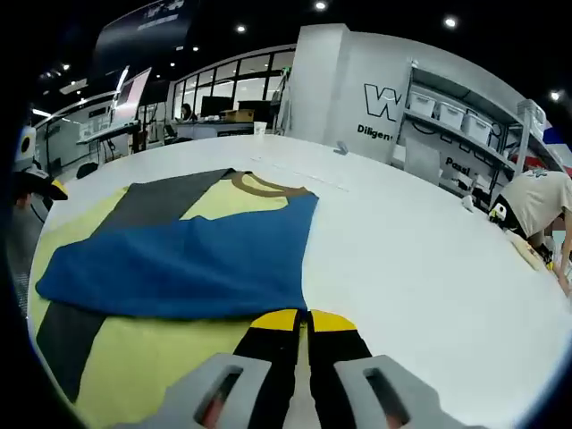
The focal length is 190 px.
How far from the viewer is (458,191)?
1.352 meters

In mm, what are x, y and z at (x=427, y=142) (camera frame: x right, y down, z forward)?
(1665, -1047, 1836)

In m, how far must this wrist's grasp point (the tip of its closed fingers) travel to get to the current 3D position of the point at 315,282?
0.026

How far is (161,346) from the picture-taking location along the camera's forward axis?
0.076 metres

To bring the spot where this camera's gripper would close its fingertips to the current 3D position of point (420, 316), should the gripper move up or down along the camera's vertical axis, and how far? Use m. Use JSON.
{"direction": "down", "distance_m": 0.027}

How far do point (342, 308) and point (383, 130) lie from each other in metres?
2.624

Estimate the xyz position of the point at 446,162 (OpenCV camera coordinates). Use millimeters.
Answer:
(1907, -795, 1771)

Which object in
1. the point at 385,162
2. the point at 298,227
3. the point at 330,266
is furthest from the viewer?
the point at 385,162

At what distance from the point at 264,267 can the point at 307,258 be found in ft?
0.144

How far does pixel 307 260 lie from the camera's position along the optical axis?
0.176m

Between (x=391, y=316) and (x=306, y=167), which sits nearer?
(x=391, y=316)

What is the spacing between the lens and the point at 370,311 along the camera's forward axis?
0.434 ft

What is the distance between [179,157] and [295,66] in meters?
2.671

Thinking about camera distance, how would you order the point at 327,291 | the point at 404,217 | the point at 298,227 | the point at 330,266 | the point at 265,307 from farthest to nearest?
the point at 404,217 → the point at 298,227 → the point at 330,266 → the point at 327,291 → the point at 265,307

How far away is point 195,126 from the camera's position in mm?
2078

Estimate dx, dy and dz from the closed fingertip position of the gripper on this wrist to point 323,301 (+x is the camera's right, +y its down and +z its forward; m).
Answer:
(0.008, 0.004, 0.009)

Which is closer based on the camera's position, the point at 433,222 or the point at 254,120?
the point at 433,222

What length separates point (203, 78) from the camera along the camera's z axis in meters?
3.720

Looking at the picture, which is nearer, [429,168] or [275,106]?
[429,168]

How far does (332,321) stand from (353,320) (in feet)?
0.147

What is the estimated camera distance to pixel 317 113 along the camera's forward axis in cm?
223.0

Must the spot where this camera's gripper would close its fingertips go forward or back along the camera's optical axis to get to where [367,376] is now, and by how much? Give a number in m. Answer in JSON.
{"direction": "back", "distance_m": 0.080}

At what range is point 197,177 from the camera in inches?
11.61

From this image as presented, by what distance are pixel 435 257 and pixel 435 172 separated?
1.569 meters

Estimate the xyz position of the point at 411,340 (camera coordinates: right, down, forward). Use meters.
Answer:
(0.089, 0.091, 0.107)

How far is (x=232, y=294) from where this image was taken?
0.122 metres

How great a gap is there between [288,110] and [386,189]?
242.6 centimetres
